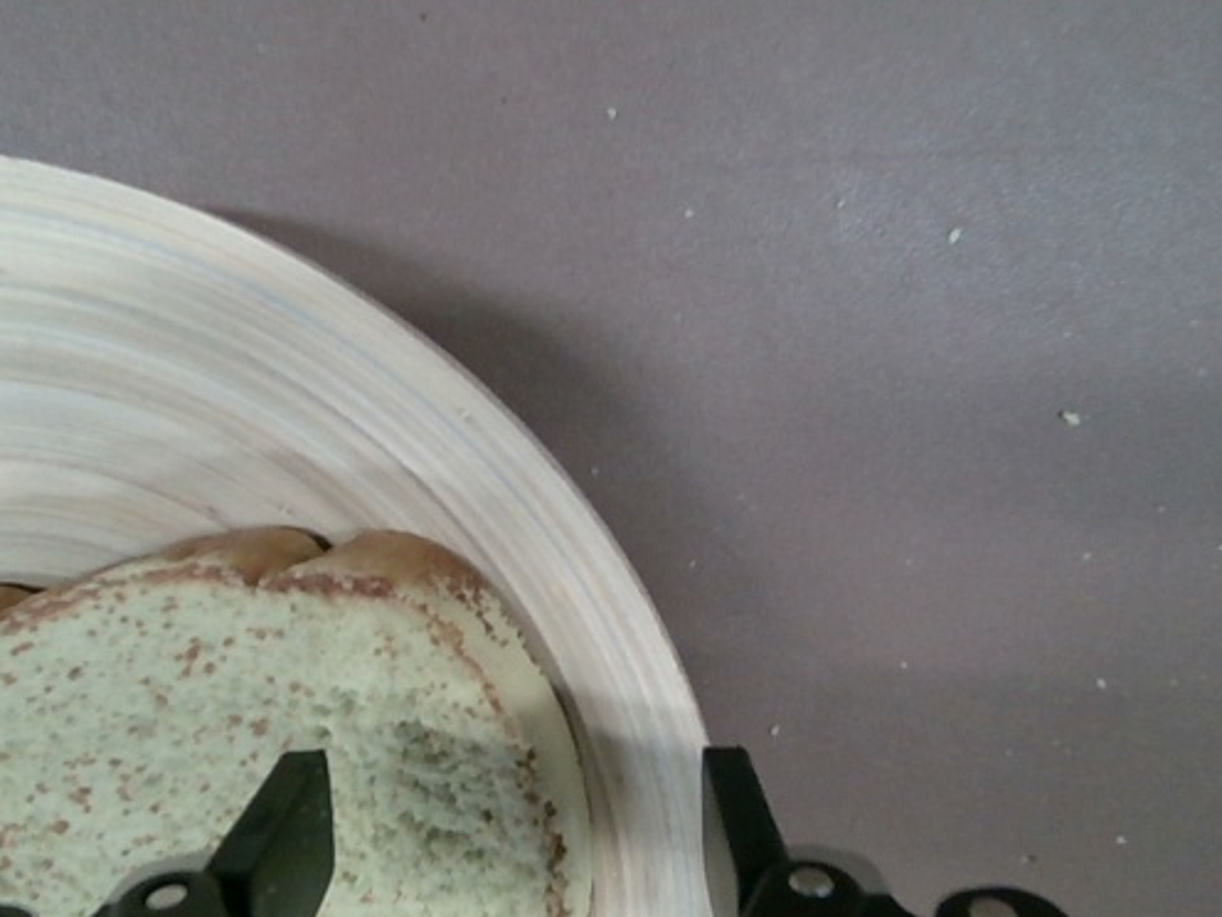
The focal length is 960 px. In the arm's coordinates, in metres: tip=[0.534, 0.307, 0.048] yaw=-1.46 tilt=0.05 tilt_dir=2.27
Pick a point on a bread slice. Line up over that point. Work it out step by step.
Bread slice: at (38, 745)
Spot straight below the gripper: (516, 780)
Error right in the image ≈ -0.089 m
Error up in the image ≈ 0.004 m
Image right, in the arm's axes = (cos(yaw), sin(yaw)) = (cos(-1.46), sin(-1.46)) = (0.111, -0.994)
Image up, in the arm's axes = (-sin(yaw), cos(yaw)) = (0.994, 0.111)
Move = error right × image right + error up × image up = -0.089 × (0.111, -0.994) + 0.004 × (0.994, 0.111) = (-0.006, 0.089) m
New position = tip + move = (0.534, 0.307) + (-0.006, 0.089) = (0.528, 0.396) m
Length of the move = √((-0.006)² + 0.089²) = 0.089 m
Lined up to begin with (within 0.02 m)? 0.089 ≥ 0.02, so no
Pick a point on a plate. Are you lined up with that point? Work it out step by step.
Plate: at (55, 375)
Spot straight below the gripper: (516, 780)
Error right in the image ≈ -0.084 m
Error up in the image ≈ 0.072 m
Image right, in the arm's axes = (cos(yaw), sin(yaw)) = (cos(-1.46), sin(-1.46)) = (0.111, -0.994)
Image up, in the arm's axes = (-sin(yaw), cos(yaw)) = (0.994, 0.111)
Move = error right × image right + error up × image up = -0.084 × (0.111, -0.994) + 0.072 × (0.994, 0.111) = (0.062, 0.091) m
New position = tip + move = (0.534, 0.307) + (0.062, 0.091) = (0.596, 0.398) m
Length of the move = √(0.062² + 0.091²) = 0.110 m
Lined up (within 0.02 m)? 0.110 ≥ 0.02, so no
